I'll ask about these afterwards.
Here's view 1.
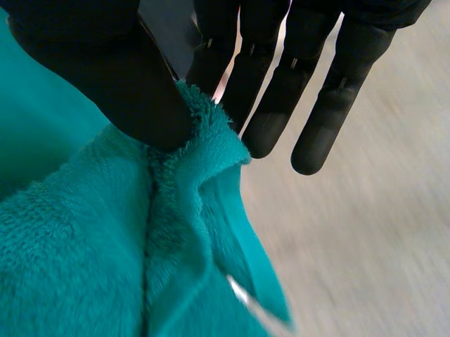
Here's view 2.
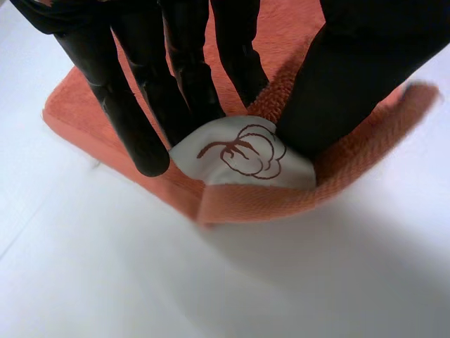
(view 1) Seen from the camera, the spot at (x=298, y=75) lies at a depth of 13.5 cm.
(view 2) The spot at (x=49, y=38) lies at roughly 38.1 cm from the camera.
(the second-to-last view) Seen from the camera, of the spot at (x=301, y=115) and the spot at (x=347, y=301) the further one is the spot at (x=301, y=115).
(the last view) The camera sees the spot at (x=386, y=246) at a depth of 17.1 cm.
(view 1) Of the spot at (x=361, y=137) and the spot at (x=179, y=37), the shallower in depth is the spot at (x=179, y=37).
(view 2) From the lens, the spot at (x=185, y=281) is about 19.4 cm away.
